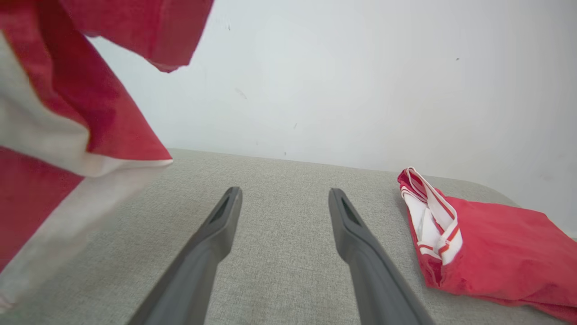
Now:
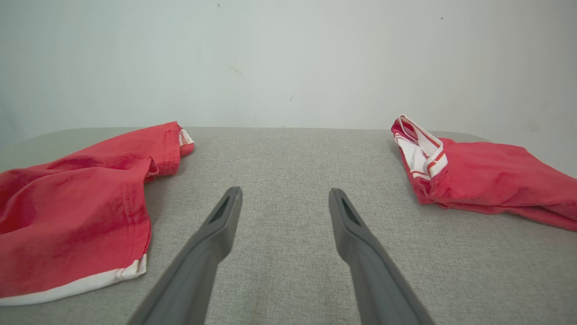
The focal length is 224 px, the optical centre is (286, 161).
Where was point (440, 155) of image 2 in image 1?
[454, 232]
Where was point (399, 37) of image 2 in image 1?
[411, 73]
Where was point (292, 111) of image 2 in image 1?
[294, 137]
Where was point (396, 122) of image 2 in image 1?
[404, 172]
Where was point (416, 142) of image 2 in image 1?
[425, 202]
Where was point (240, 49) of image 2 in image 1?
[246, 71]
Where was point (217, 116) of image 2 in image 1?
[217, 135]
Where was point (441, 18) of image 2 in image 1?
[458, 57]
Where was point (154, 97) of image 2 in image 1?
[155, 110]
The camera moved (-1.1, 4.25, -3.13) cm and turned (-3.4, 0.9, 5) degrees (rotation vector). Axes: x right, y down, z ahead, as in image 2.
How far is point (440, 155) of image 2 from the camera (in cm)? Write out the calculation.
In image 1: (454, 232)
Lens distortion: small
With the camera's turn undone = (454, 232) rotated by (3.4, -0.9, -5) degrees = (451, 203)
Disparity in y = 203 − 155 = 48 px
Pixels from centre = 203 − 161 = 42 px
Depth = (focal length × move down − pixels from centre × move ahead) / disparity = (224 × 4.25 − 42 × (-3.13)) / 48 = (952 − (-131.46)) / 48 = 1083.46 / 48 = 22.6 cm
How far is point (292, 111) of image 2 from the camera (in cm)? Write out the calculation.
In image 1: (294, 137)
Lens distortion: small
With the camera's turn undone = (294, 137) rotated by (3.4, -0.9, -5) degrees = (288, 123)
Disparity in y = 123 − 111 = 12 px
Pixels from centre = 123 − 161 = -38 px
Depth = (focal length × move down − pixels from centre × move ahead) / disparity = (224 × 4.25 − (-38) × (-3.13)) / 12 = (952 − 118.94) / 12 = 833.06 / 12 = 69.4 cm
